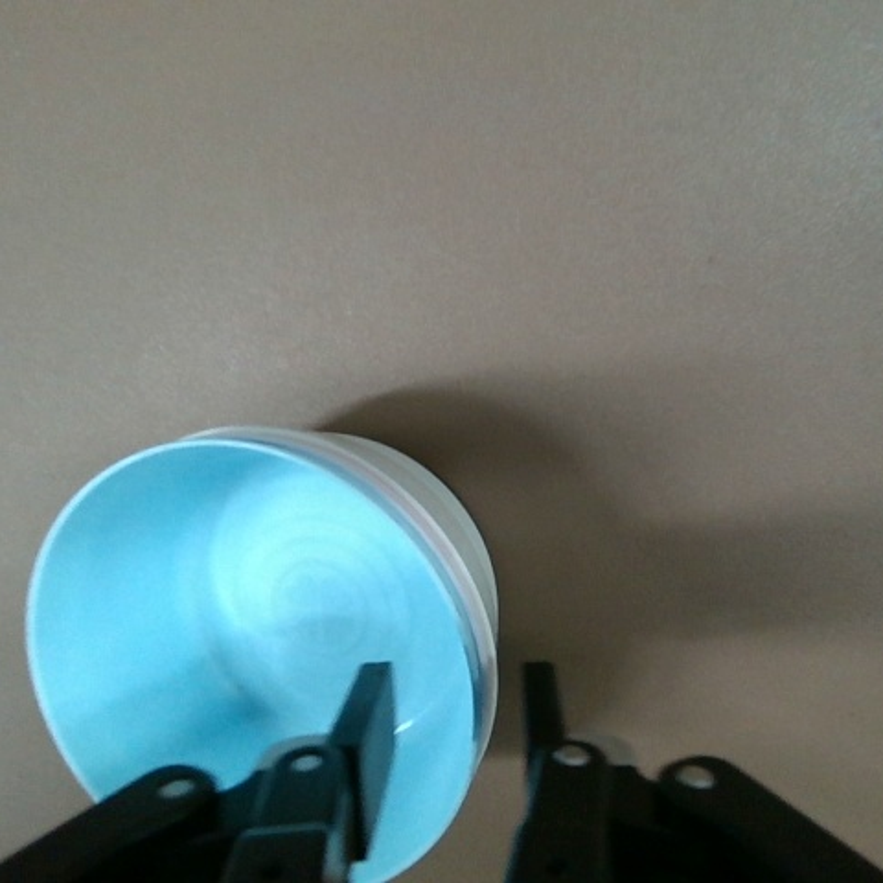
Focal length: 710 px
forward gap from the fingertips along the gripper's axis to the blue bowl seen at x=251, y=646 (m):
0.044
the blue bowl seen at x=251, y=646 lateral displacement from the jaws (m; count right as positive):
-0.062
